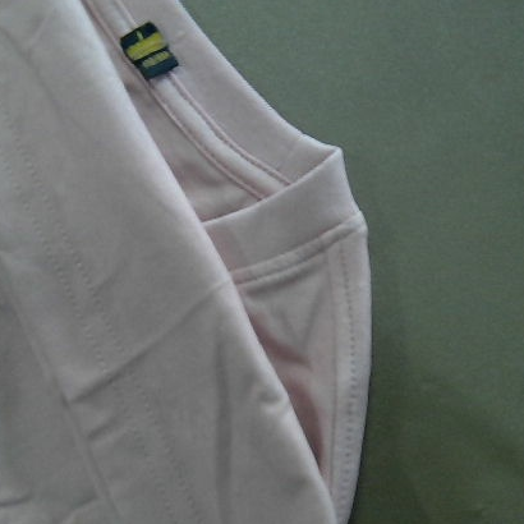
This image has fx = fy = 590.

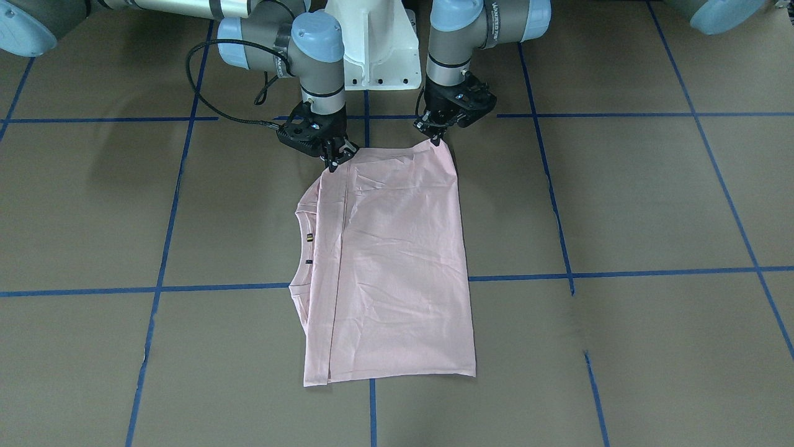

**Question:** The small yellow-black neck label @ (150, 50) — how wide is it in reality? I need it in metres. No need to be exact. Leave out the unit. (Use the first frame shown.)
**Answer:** 0.01

